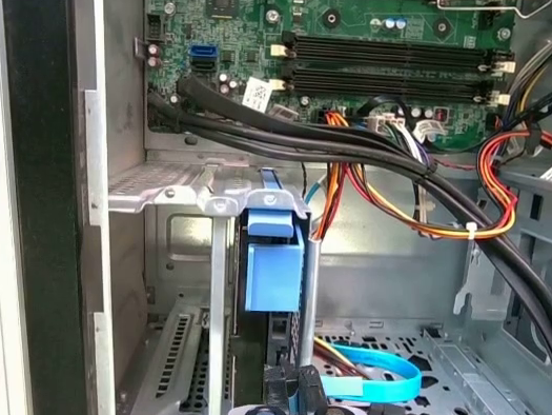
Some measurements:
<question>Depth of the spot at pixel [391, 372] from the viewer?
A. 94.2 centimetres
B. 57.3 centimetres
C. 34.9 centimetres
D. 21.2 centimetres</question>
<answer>D</answer>
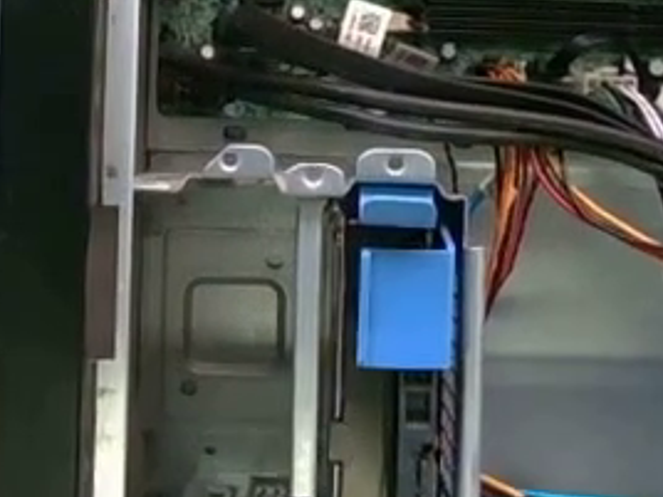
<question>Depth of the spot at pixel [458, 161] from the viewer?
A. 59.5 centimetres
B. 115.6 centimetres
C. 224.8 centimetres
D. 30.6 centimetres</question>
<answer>D</answer>
